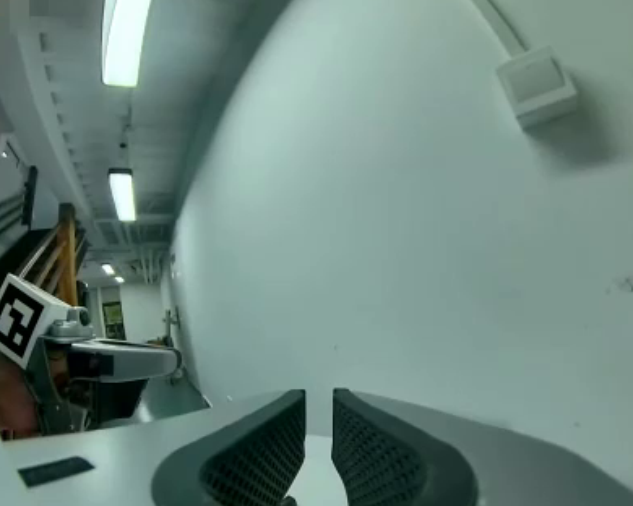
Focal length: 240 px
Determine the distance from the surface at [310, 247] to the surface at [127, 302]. 4622 mm
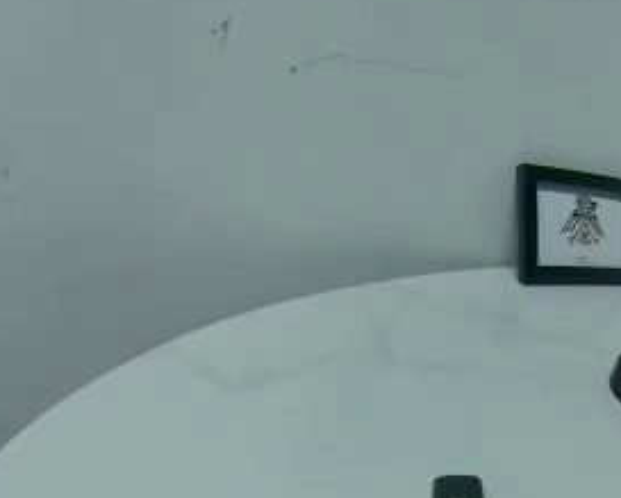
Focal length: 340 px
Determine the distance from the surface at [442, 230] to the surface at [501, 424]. 215 mm
